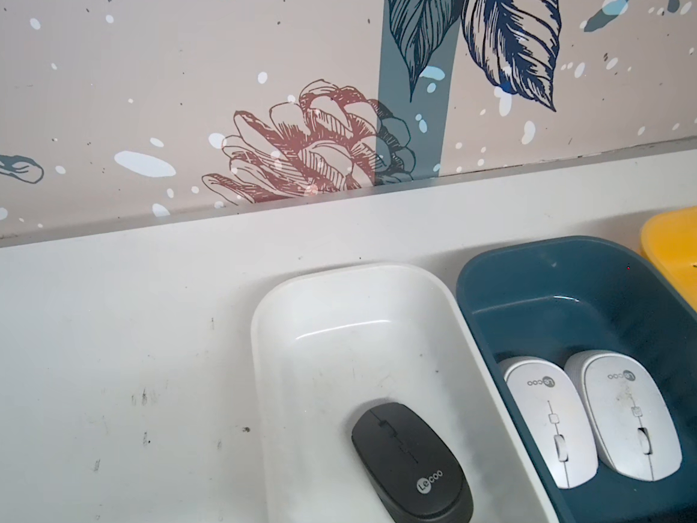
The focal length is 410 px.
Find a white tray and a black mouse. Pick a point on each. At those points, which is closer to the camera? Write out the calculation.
White tray: pixel (362, 338), depth ≈ 37.8 cm
Black mouse: pixel (410, 463), depth ≈ 28.3 cm
Depths: 28.3 < 37.8
Closer to the camera: black mouse
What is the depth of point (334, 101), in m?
0.461
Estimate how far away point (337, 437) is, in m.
0.327
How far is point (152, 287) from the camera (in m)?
0.432
